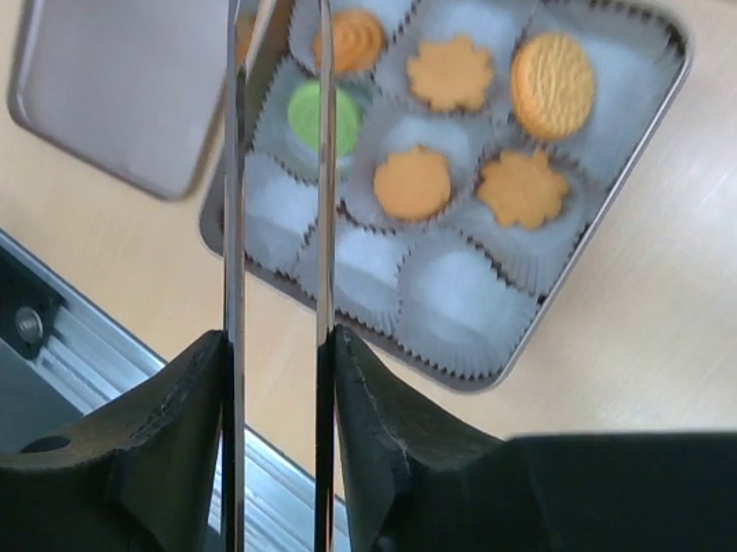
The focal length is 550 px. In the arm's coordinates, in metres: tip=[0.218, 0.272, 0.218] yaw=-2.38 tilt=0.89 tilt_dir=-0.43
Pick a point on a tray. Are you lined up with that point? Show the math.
Tray: pixel (389, 322)
Going straight down, the gripper lands at: (422, 285)
Gap right in the picture: about -0.016 m
Gap up in the picture: about -0.021 m
Picture right, in the arm's axes = (cos(yaw), sin(yaw)) = (cos(-2.38), sin(-2.38)) = (-0.724, -0.690)
Picture up, in the arm's axes = (-sin(yaw), cos(yaw)) = (0.690, -0.724)
Move = gap right * picture right + gap up * picture up = -0.016 * (-0.724, -0.690) + (-0.021) * (0.690, -0.724) = (-0.003, 0.026) m
Target = tip + move = (0.218, 0.272) + (-0.003, 0.026) = (0.215, 0.298) m
Length of the move = sqrt((-0.003)^2 + 0.026^2) = 0.026 m
Lined up (within 0.02 m)? 0.026 >= 0.02, so no
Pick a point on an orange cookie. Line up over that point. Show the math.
Orange cookie: pixel (411, 185)
Going straight down, the gripper lands at: (422, 285)
Gap right in the picture: about -0.003 m
Gap up in the picture: about 0.054 m
Picture right, in the arm's axes = (cos(yaw), sin(yaw)) = (cos(-2.38), sin(-2.38)) = (-0.724, -0.690)
Picture up, in the arm's axes = (-sin(yaw), cos(yaw)) = (0.690, -0.724)
Move = gap right * picture right + gap up * picture up = -0.003 * (-0.724, -0.690) + 0.054 * (0.690, -0.724) = (0.039, -0.037) m
Target = tip + move = (0.218, 0.272) + (0.039, -0.037) = (0.257, 0.235) m
Length of the move = sqrt(0.039^2 + (-0.037)^2) = 0.054 m
Lined up before the move (within 0.02 m)? 0.054 >= 0.02, so no
